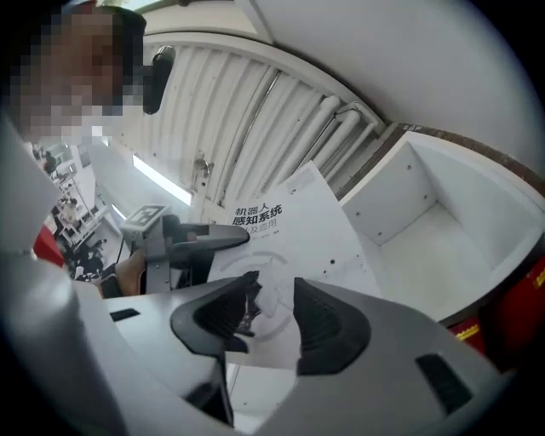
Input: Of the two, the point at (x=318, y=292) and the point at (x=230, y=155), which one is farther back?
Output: point at (x=230, y=155)
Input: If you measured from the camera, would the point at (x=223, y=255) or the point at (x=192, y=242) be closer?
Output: point at (x=192, y=242)
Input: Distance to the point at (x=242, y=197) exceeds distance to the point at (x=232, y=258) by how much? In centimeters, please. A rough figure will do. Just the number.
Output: 143
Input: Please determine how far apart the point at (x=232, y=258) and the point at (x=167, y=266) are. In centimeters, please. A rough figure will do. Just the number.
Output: 8
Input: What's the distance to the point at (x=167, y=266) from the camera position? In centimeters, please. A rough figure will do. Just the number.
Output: 11
